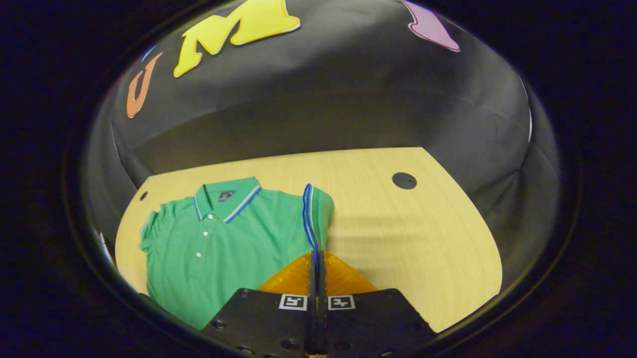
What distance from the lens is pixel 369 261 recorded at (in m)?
0.18

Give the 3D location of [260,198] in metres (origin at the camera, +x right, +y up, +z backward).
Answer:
(-0.111, -0.031, -0.282)

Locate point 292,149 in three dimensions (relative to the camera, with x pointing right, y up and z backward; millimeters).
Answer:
(-69, 97, -391)

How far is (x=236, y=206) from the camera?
26.5 cm

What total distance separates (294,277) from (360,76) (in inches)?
13.68

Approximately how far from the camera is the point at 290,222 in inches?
9.49

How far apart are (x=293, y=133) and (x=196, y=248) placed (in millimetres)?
340

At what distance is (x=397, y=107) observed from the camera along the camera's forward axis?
28.6 cm

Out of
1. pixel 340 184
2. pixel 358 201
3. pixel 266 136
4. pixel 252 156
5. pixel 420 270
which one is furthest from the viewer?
pixel 252 156

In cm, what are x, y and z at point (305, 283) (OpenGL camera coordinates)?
(-0.9, -7.3, -8.4)

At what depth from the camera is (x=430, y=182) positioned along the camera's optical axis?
28.6 centimetres

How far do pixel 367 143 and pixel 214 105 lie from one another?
1.271 ft

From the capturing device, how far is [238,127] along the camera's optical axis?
31.3cm

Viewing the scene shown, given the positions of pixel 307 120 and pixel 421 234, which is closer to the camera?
pixel 421 234

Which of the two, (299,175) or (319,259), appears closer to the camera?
(319,259)

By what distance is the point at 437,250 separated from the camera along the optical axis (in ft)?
0.57

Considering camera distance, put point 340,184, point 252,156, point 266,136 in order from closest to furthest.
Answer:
point 340,184
point 266,136
point 252,156

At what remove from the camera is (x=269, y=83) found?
0.766ft

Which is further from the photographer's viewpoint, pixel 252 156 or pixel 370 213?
pixel 252 156

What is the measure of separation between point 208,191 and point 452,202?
1.766 ft

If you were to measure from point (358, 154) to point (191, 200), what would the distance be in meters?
0.43

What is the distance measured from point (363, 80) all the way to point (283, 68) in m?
0.15

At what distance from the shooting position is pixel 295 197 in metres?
0.28
